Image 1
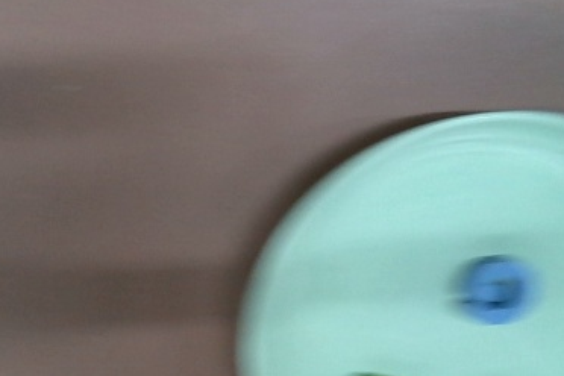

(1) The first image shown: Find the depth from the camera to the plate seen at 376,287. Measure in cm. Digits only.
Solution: 26.7
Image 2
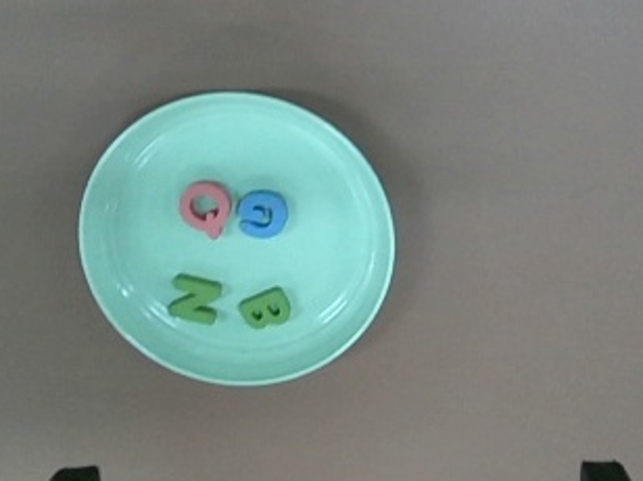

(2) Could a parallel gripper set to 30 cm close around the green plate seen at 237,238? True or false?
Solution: True
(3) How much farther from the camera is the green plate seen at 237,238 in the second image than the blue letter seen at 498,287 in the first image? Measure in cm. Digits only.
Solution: 26.7
